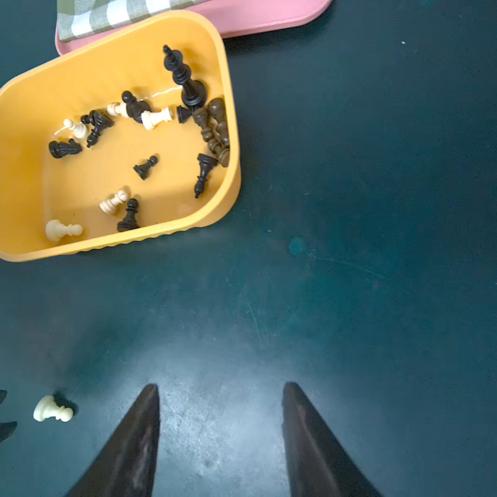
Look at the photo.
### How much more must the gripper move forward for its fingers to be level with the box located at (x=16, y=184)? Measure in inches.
8.5 in

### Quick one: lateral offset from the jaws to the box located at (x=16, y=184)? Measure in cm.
left 20.3 cm

